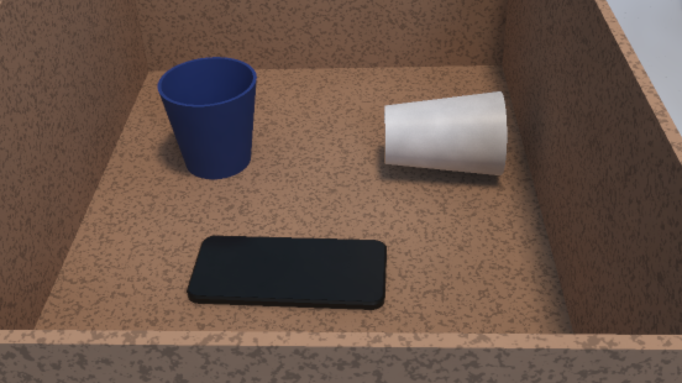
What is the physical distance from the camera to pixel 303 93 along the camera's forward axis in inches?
33.85

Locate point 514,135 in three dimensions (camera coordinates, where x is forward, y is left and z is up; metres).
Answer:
(0.785, -0.163, 0.053)

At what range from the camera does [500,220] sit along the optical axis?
2.254 feet

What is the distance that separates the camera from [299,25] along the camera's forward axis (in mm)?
870

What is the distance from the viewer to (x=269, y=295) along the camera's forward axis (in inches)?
24.15

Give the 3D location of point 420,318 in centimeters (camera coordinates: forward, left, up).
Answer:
(60.3, -5.7, -9.1)

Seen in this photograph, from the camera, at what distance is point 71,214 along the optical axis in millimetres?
676

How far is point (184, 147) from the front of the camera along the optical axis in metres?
0.73

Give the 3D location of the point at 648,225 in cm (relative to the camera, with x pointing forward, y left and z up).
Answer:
(42.4, -15.4, -1.7)

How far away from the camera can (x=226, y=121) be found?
2.298 ft

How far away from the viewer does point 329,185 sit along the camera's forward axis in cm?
73.1

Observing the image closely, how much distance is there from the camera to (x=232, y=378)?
1.014ft
